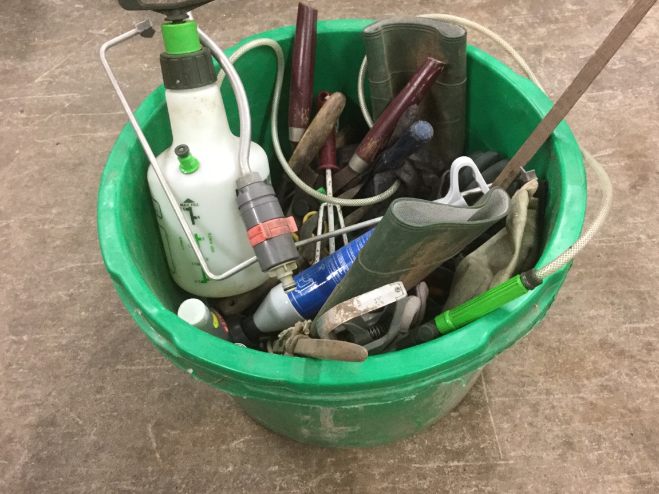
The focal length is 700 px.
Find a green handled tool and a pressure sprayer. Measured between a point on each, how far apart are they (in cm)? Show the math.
Green handled tool: pixel (472, 310), depth ≈ 53.9 cm
Pressure sprayer: pixel (205, 154), depth ≈ 62.7 cm
Gap across the image ≈ 25.9 cm
Depth gap = 62.7 - 53.9 = 8.8 cm
Total distance = √(gap across the image² + depth gap²) = √(25.9² + 8.8²) = 27.4 cm
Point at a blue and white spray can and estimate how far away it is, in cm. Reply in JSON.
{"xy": [306, 289], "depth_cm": 62.6}
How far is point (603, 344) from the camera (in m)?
0.857
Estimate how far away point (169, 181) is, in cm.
62.4
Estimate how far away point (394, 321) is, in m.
0.579
